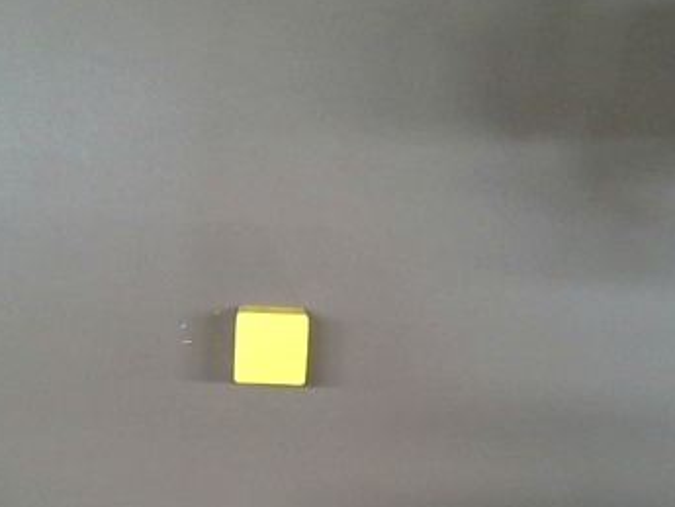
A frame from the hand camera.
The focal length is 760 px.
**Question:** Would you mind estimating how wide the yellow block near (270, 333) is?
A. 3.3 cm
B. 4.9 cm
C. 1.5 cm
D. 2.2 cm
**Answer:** B. 4.9 cm

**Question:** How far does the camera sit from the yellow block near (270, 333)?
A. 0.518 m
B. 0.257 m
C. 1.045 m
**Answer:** A. 0.518 m

